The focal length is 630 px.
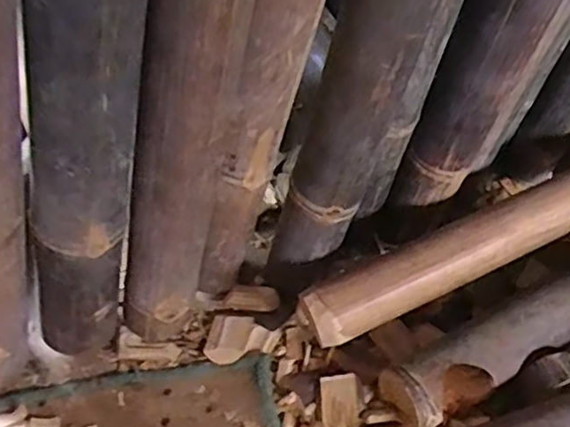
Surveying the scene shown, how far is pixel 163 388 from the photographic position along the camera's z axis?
2.042 feet

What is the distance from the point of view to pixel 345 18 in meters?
0.471

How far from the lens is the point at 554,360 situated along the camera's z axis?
56.0 cm

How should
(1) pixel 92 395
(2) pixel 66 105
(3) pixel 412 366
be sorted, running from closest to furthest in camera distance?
1. (2) pixel 66 105
2. (3) pixel 412 366
3. (1) pixel 92 395

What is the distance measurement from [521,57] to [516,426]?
1.062ft

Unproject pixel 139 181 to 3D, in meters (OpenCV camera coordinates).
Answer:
(-0.117, -0.026, 0.526)

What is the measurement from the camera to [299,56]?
0.498 meters

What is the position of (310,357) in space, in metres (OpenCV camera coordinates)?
(0.027, 0.147, 0.639)

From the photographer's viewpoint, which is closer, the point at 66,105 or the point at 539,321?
the point at 66,105

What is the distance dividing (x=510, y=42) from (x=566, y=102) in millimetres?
213

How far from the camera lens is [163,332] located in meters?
0.644

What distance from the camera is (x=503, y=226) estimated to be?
23.82 inches

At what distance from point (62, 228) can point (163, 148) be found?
104 mm

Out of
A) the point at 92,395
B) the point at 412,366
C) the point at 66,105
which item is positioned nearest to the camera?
the point at 66,105

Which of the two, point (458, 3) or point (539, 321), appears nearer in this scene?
point (458, 3)

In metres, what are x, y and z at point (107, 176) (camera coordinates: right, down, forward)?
(-0.131, -0.028, 0.489)

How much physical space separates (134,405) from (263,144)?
0.915ft

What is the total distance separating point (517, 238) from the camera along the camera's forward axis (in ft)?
1.987

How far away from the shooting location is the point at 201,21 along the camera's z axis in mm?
416

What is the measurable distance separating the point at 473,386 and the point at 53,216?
41.5 centimetres

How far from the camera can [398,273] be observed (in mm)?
584

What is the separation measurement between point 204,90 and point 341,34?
114mm

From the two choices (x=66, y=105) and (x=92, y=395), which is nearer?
(x=66, y=105)
